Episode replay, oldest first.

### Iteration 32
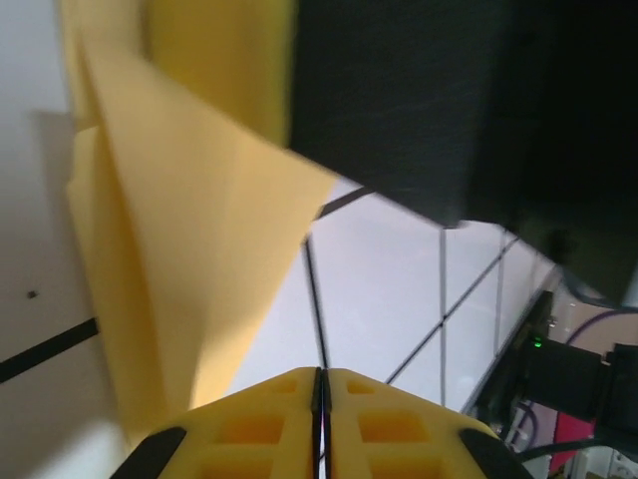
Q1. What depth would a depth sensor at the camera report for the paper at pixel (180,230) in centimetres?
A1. 9.7


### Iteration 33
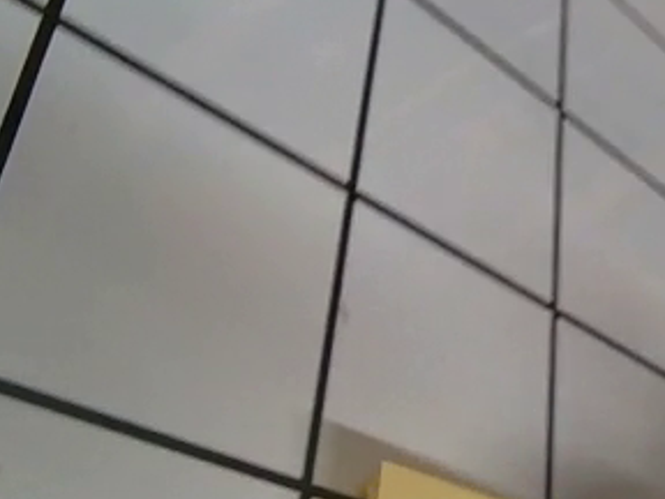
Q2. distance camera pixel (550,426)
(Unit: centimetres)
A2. 32.1

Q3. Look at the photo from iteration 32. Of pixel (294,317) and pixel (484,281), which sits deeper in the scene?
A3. pixel (484,281)

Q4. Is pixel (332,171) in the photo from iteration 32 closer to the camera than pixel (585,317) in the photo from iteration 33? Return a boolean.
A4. True

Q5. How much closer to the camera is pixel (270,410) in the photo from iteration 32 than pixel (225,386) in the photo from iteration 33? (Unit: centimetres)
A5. 17.5

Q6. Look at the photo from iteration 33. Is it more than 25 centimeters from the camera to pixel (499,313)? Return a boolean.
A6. True

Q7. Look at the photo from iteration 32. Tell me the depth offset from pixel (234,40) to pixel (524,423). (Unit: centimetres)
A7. 33.2

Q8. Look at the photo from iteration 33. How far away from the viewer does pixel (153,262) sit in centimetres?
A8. 24.8

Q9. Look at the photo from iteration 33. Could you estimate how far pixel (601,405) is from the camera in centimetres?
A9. 34.4

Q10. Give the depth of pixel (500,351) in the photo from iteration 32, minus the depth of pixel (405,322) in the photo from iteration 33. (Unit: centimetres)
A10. 5.5

